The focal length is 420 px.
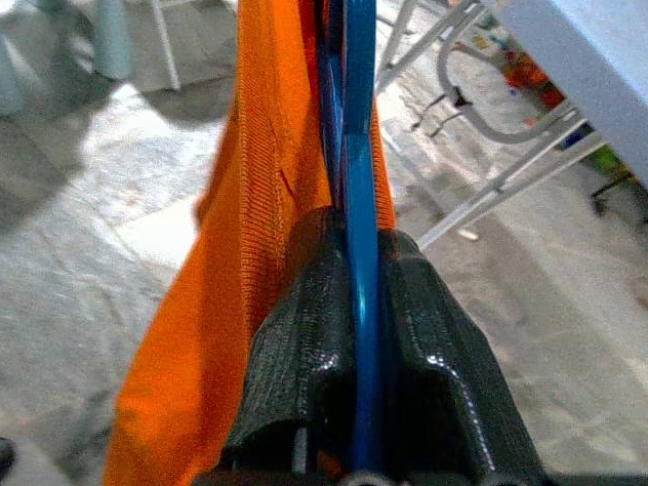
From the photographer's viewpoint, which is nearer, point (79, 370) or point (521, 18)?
point (521, 18)

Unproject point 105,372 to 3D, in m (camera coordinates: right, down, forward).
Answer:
(-0.384, 0.228, 0.728)

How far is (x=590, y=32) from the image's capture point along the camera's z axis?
0.374 metres

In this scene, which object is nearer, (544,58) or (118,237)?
(544,58)

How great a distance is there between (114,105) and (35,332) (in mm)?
542

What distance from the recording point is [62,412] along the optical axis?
67.6 cm

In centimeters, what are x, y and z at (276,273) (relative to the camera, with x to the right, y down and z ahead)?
(-1.0, 0.7, 9.2)

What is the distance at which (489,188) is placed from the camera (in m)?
0.870

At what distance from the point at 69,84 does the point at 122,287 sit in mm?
507

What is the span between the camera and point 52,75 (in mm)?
934

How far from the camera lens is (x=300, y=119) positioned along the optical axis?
0.119m

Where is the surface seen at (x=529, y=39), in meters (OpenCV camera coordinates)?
(0.195, -0.193, 0.389)

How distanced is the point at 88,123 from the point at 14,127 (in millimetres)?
136

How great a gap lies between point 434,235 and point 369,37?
2.897 feet

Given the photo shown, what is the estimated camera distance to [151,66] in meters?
1.061

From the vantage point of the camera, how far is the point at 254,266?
8.8 cm

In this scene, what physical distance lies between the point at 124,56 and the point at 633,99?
3.273 feet

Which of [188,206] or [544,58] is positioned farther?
[188,206]

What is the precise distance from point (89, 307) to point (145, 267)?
124 millimetres

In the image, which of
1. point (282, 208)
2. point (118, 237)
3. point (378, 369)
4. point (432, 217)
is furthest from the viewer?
point (432, 217)

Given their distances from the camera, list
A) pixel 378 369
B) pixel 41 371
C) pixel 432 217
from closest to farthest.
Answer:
1. pixel 378 369
2. pixel 41 371
3. pixel 432 217

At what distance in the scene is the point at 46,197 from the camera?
827mm

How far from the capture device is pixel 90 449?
0.669m
